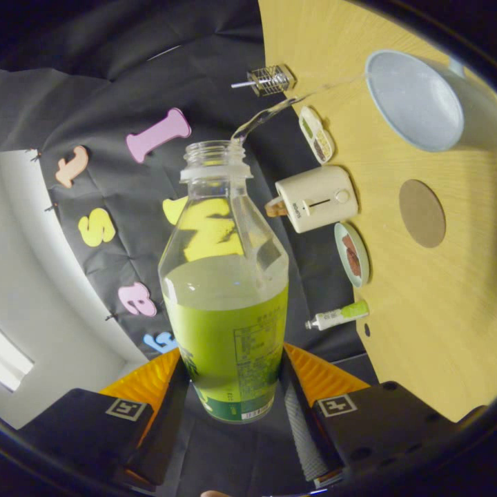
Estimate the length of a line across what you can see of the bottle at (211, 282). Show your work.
True span ~ 5.3 cm
Edge pixels: (161, 282), (288, 282)
Apparent span = 288 - 161 = 127 px
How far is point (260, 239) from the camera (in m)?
0.09
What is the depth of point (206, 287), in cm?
8.1
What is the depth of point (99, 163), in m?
0.78
